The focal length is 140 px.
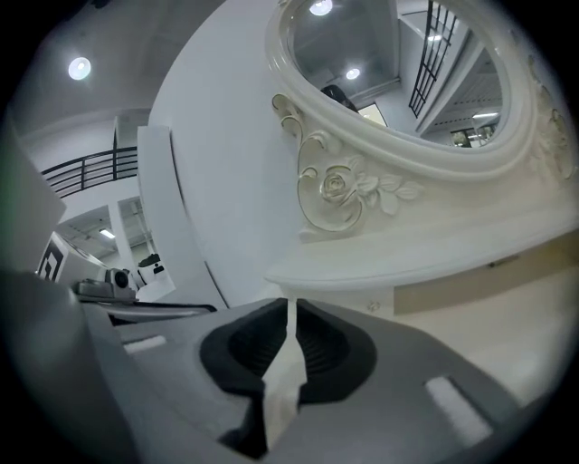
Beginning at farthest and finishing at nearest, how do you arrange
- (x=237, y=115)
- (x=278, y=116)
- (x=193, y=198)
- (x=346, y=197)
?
(x=193, y=198)
(x=237, y=115)
(x=278, y=116)
(x=346, y=197)

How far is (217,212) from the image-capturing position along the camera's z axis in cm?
55.1

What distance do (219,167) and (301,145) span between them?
381mm

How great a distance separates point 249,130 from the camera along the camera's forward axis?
336 mm

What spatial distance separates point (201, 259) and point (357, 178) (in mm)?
974

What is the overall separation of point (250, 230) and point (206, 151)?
1.335 ft

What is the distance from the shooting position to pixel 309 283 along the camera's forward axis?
0.488 feet

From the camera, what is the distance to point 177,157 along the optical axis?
2.288 ft

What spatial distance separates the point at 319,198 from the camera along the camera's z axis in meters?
0.253

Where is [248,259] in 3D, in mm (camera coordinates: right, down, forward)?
(-165, 109, 515)

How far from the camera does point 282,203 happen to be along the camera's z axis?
0.349 meters

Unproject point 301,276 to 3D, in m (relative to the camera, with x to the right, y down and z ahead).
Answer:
(0.014, 0.056, 0.163)

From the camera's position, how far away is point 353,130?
0.169m

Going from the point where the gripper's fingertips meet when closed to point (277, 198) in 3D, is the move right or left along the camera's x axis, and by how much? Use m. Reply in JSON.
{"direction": "left", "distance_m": 0.028}

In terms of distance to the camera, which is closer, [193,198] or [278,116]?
[278,116]

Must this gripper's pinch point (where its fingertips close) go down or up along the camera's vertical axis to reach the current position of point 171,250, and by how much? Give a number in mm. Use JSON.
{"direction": "down", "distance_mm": 62}

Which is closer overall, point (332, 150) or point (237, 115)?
point (332, 150)

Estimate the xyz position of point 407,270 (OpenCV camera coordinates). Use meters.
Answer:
(0.103, 0.034, 0.096)

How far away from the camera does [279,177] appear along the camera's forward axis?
332 millimetres

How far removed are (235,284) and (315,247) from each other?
22.20 inches

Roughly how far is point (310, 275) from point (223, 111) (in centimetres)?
58.9

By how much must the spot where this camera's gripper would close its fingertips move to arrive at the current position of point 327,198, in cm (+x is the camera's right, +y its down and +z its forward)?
(7.0, -10.9, 12.0)

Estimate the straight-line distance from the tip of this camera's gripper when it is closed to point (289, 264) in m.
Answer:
0.122

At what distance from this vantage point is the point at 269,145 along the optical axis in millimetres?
319

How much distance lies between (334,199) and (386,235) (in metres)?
0.108

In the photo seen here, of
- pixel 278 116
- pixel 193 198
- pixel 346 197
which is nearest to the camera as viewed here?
pixel 346 197

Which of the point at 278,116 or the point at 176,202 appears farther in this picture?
the point at 176,202
